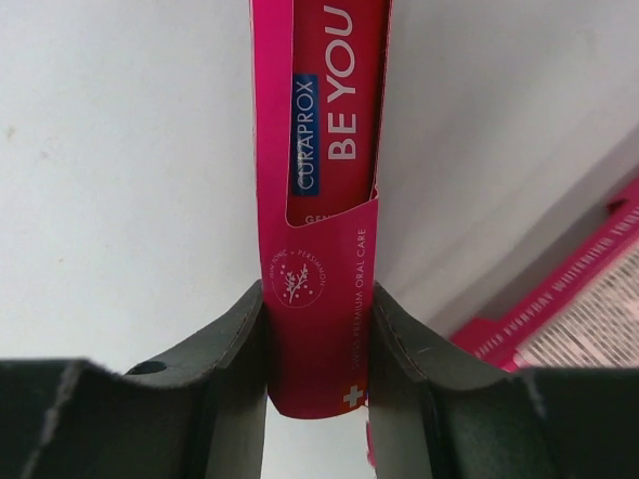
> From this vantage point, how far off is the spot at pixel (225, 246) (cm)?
17.2
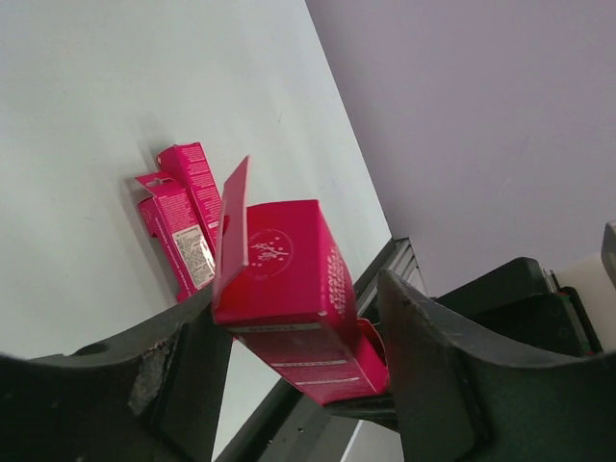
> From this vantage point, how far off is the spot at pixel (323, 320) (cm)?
9.9
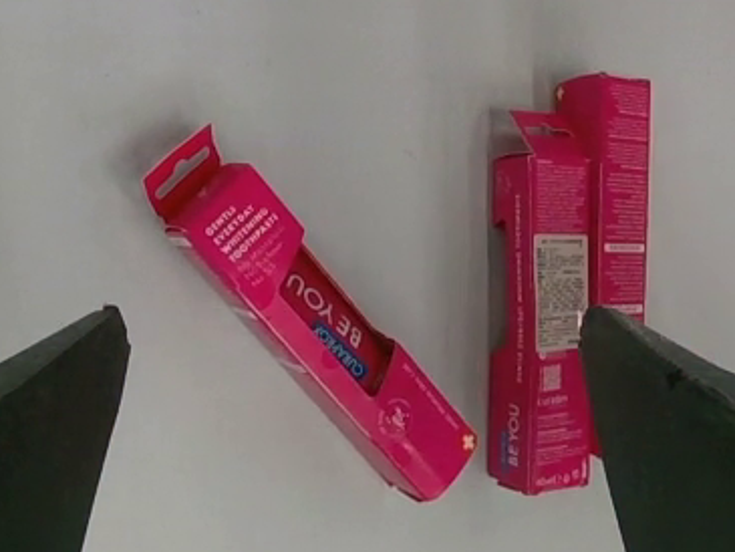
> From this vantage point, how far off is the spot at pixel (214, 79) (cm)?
31.9
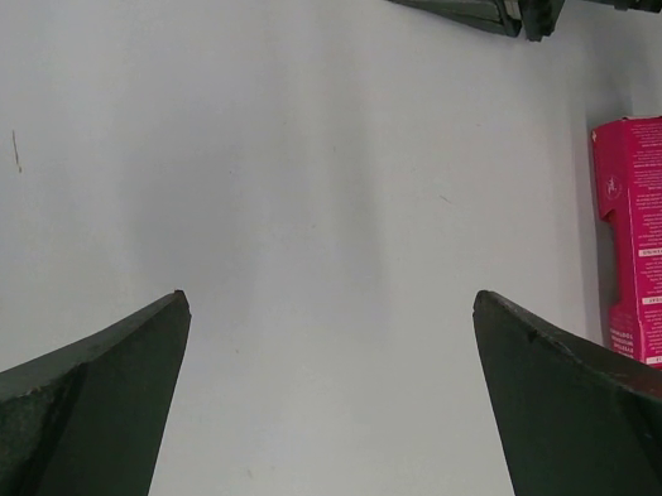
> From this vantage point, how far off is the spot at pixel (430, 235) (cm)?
32.0
